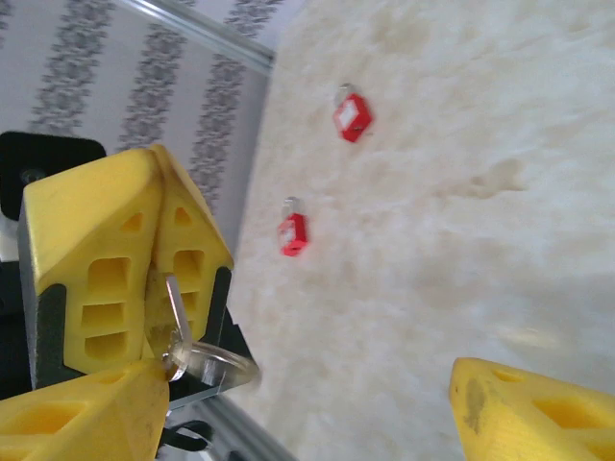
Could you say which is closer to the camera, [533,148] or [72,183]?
[72,183]

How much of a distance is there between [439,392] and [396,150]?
8.95 inches

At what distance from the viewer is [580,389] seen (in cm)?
7.3

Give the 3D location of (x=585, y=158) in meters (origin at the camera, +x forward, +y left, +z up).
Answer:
(0.227, -0.169, 0.046)

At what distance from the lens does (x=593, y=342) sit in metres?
0.203

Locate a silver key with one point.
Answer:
(177, 304)

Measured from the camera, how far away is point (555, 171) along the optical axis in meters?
0.241

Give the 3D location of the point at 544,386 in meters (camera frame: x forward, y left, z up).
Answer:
(0.075, -0.047, -0.030)

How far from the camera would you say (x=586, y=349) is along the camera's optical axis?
0.205m

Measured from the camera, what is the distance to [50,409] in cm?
7.0

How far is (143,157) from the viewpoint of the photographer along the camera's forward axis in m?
0.095

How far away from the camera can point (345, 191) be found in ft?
1.457

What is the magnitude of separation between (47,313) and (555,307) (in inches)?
9.85

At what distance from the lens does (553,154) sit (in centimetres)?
24.4

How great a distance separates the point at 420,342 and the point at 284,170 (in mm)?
380

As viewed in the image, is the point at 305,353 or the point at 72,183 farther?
the point at 305,353

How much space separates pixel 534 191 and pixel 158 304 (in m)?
0.246

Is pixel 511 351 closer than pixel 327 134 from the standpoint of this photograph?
Yes
